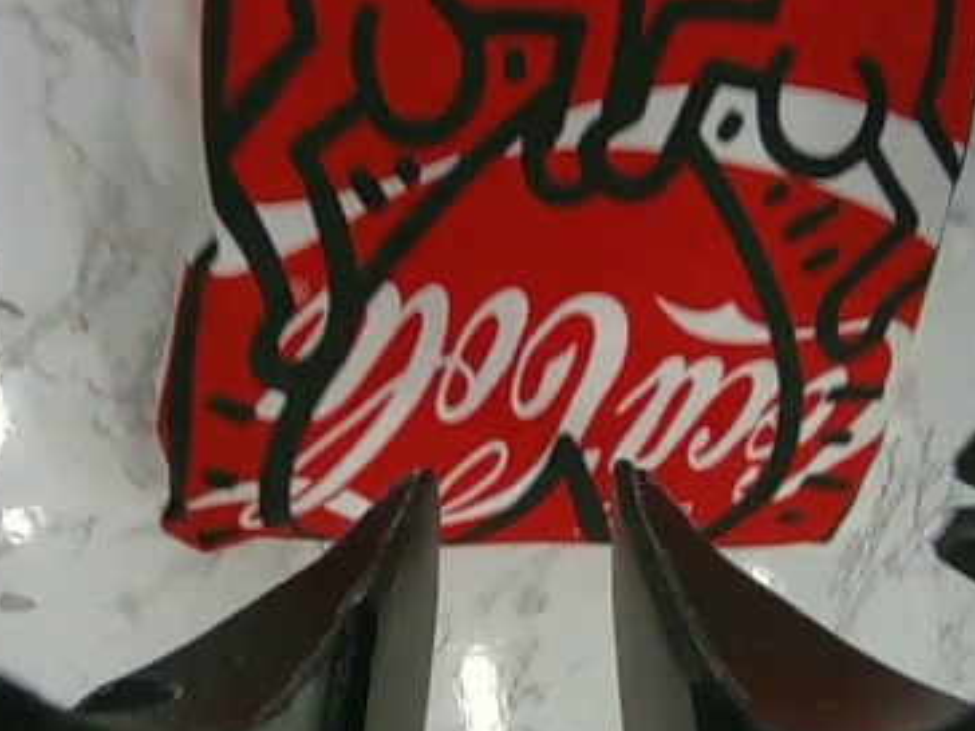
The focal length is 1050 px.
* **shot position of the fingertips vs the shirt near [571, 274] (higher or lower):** Lower.
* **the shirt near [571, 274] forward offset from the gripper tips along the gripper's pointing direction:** 0.122 m.
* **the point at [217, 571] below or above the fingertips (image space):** Below.
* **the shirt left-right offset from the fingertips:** 0.013 m right.
